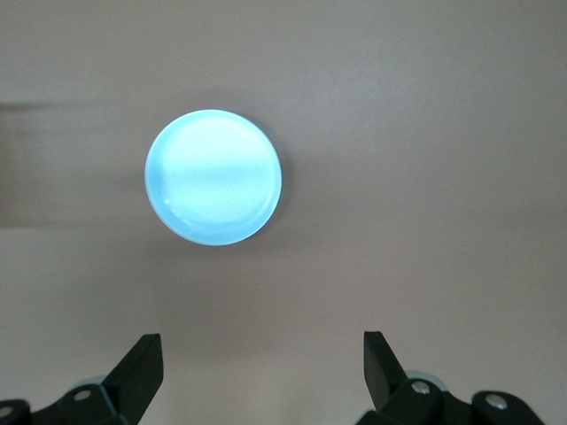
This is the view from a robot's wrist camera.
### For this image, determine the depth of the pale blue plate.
about 0.485 meters

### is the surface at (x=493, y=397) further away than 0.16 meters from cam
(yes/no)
no

